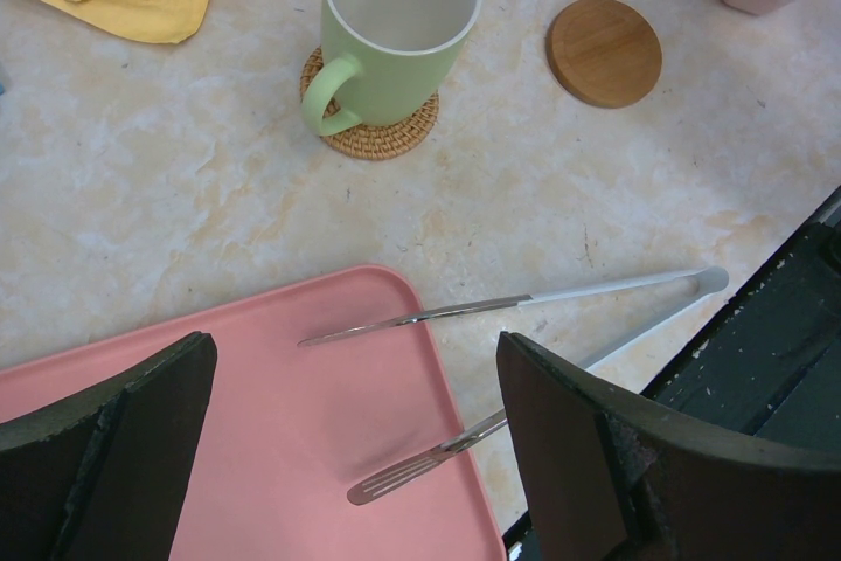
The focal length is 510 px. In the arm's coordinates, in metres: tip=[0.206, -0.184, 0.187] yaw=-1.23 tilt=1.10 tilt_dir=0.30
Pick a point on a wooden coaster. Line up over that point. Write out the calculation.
Wooden coaster: at (602, 41)
Going straight down, the gripper lands at: (331, 374)
Gap right in the image ≈ 0.203 m
Gap up in the image ≈ 0.249 m
Image right, in the arm's axes = (cos(yaw), sin(yaw)) = (cos(-1.23), sin(-1.23)) = (0.334, -0.942)
Image up, in the arm's axes = (-sin(yaw), cos(yaw)) = (0.942, 0.334)
Move = gap right × image right + gap up × image up = 0.203 × (0.334, -0.942) + 0.249 × (0.942, 0.334) = (0.302, -0.108) m
New position = tip + move = (0.206, -0.184) + (0.302, -0.108) = (0.508, -0.292) m
Distance to move = √(0.302² + (-0.108)²) = 0.321 m
Lined up already (within 0.02 m)? 0.321 ≥ 0.02, so no
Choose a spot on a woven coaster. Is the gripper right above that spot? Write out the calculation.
Woven coaster: at (368, 143)
Going straight down, the gripper lands at: (331, 374)
Gap right in the image ≈ 0.024 m
Gap up in the image ≈ 0.155 m
Image right, in the arm's axes = (cos(yaw), sin(yaw)) = (cos(-1.23), sin(-1.23)) = (0.334, -0.942)
Image up, in the arm's axes = (-sin(yaw), cos(yaw)) = (0.942, 0.334)
Move = gap right × image right + gap up × image up = 0.024 × (0.334, -0.942) + 0.155 × (0.942, 0.334) = (0.154, 0.029) m
New position = tip + move = (0.206, -0.184) + (0.154, 0.029) = (0.360, -0.155) m
Distance to move = √(0.154² + 0.029²) = 0.157 m
Lined up (within 0.02 m)? 0.157 ≥ 0.02, so no
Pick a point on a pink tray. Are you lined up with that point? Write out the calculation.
Pink tray: at (326, 409)
Going straight down, the gripper lands at: (331, 374)
Gap right in the image ≈ -0.003 m
Gap up in the image ≈ -0.022 m
Image right, in the arm's axes = (cos(yaw), sin(yaw)) = (cos(-1.23), sin(-1.23)) = (0.334, -0.942)
Image up, in the arm's axes = (-sin(yaw), cos(yaw)) = (0.942, 0.334)
Move = gap right × image right + gap up × image up = -0.003 × (0.334, -0.942) + (-0.022) × (0.942, 0.334) = (-0.022, -0.005) m
New position = tip + move = (0.206, -0.184) + (-0.022, -0.005) = (0.184, -0.189) m
Distance to move = √((-0.022)² + (-0.005)²) = 0.023 m
Lined up (within 0.02 m)? 0.023 ≥ 0.02, so no
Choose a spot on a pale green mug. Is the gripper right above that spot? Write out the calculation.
Pale green mug: at (398, 28)
Going straight down, the gripper lands at: (331, 374)
Gap right in the image ≈ 0.040 m
Gap up in the image ≈ 0.220 m
Image right, in the arm's axes = (cos(yaw), sin(yaw)) = (cos(-1.23), sin(-1.23)) = (0.334, -0.942)
Image up, in the arm's axes = (-sin(yaw), cos(yaw)) = (0.942, 0.334)
Move = gap right × image right + gap up × image up = 0.040 × (0.334, -0.942) + 0.220 × (0.942, 0.334) = (0.221, 0.036) m
New position = tip + move = (0.206, -0.184) + (0.221, 0.036) = (0.427, -0.148) m
Distance to move = √(0.221² + 0.036²) = 0.224 m
Lined up (within 0.02 m)? 0.224 ≥ 0.02, so no
